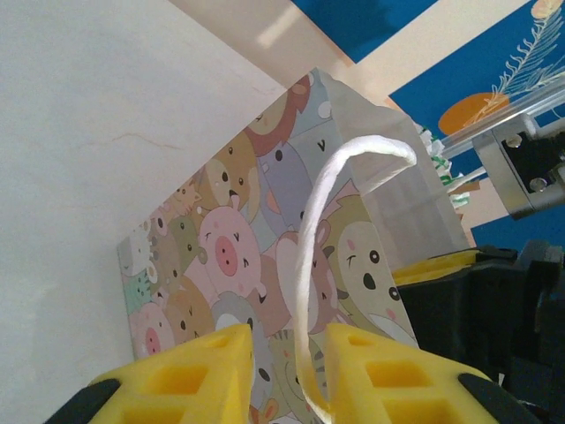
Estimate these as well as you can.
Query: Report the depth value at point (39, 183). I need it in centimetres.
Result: approx. 30.9 cm
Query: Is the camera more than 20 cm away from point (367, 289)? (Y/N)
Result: N
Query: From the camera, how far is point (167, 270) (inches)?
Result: approx. 10.5 in
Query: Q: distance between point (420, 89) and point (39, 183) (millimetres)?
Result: approx. 746 mm
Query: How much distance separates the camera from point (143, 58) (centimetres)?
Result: approx. 46.2 cm
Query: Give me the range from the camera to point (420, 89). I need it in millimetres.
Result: approx. 774 mm
